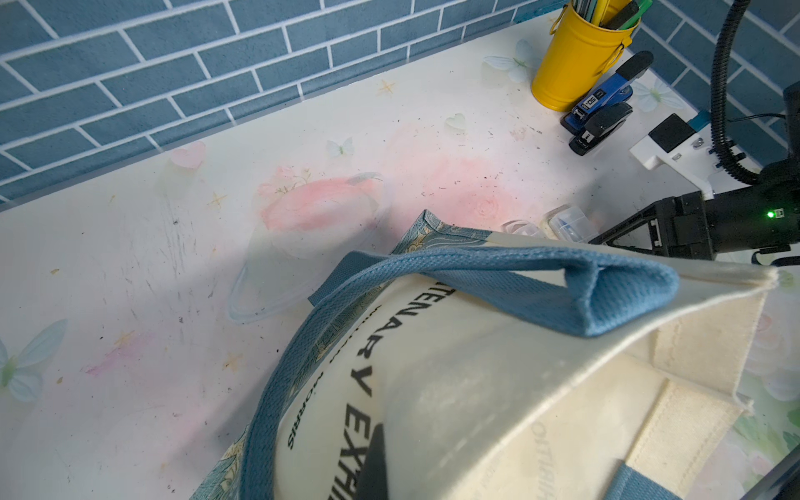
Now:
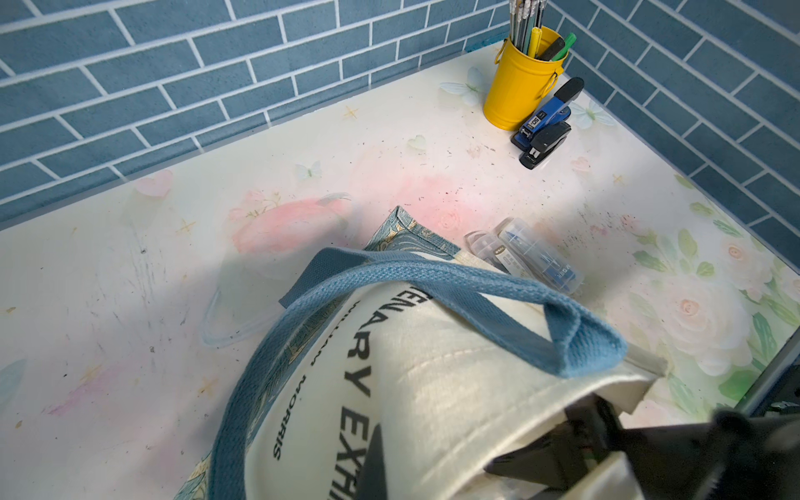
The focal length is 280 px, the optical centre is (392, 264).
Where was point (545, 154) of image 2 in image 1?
[600, 139]
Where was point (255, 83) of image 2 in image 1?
[290, 52]
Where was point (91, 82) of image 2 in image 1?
[130, 47]
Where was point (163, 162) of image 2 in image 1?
[197, 133]
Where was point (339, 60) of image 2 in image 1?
[377, 29]
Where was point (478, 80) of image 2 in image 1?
[528, 54]
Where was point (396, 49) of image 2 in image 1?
[439, 18]
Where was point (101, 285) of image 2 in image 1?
[135, 253]
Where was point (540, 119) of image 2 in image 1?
[597, 98]
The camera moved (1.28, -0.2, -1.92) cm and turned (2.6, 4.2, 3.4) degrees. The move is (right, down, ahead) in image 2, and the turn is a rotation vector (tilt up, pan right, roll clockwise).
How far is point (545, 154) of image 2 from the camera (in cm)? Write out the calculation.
Match in image 1: (600, 139)
Lens distortion: small
With the camera's turn undone = (600, 139) rotated by (-2.6, -4.2, -3.4) degrees = (559, 149)
Shift in x = 559 − 545 = 14 px
Pixels from centre = 559 − 392 = 167 px
Depth = (focal length × move right − pixels from centre × move ahead) / shift = (280 × 1.28 − 167 × (-1.92)) / 14 = (358.4 − (-320.64)) / 14 = 679.04 / 14 = 48.5 cm
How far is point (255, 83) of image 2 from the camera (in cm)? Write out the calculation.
Match in image 1: (290, 52)
Lens distortion: small, but non-square pixels can throw off triangulation
Depth ≈ 45.5 cm
